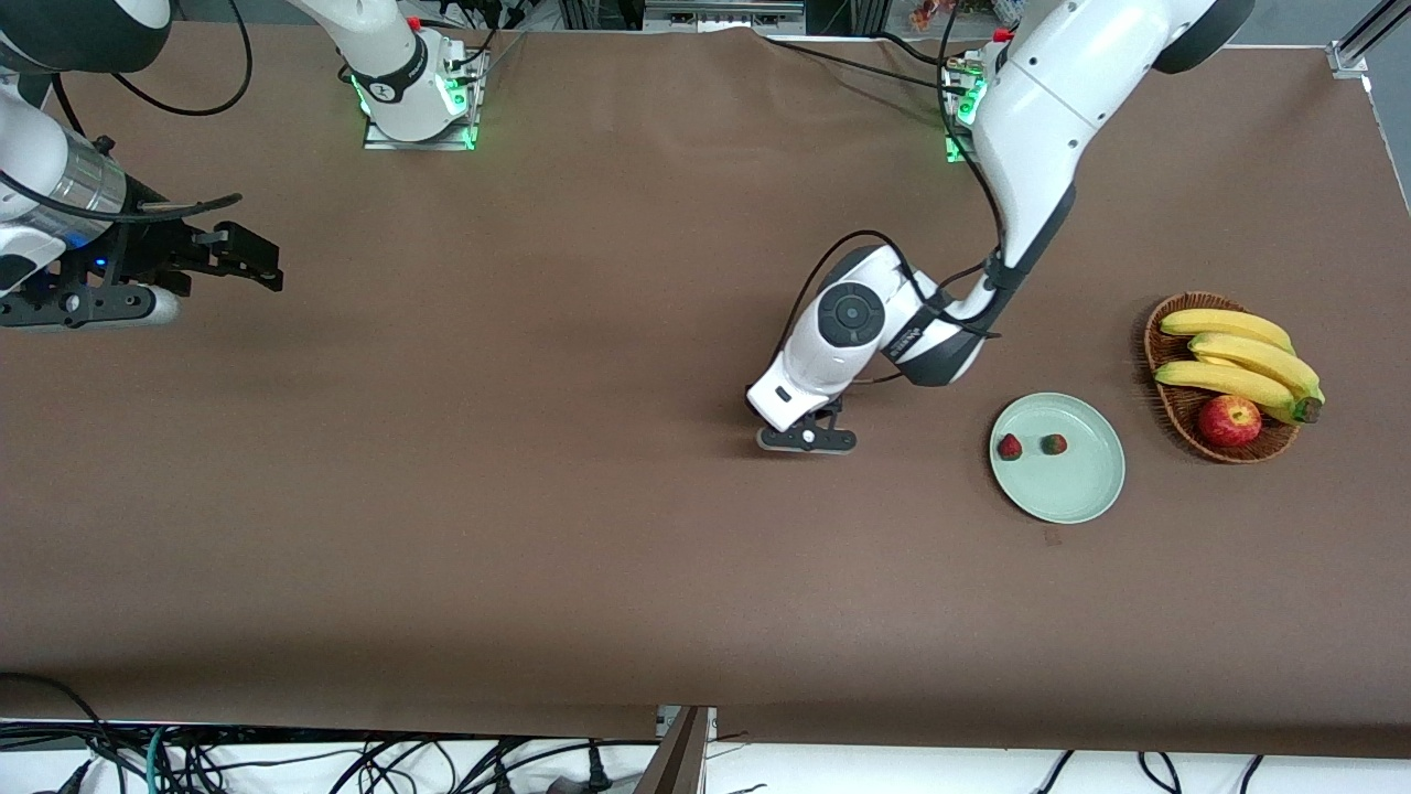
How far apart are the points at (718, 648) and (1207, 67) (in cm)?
134.7
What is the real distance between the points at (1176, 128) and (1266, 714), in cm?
95.3
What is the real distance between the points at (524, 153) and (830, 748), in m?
1.052
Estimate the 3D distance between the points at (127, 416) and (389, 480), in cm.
42.8
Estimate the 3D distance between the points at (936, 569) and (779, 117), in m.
0.794
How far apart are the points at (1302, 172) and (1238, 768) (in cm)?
98.2
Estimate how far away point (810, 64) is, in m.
1.291
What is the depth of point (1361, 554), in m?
1.033
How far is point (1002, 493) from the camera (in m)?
1.052
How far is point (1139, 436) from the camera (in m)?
1.088
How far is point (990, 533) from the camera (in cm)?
104.1
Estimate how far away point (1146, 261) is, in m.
1.186
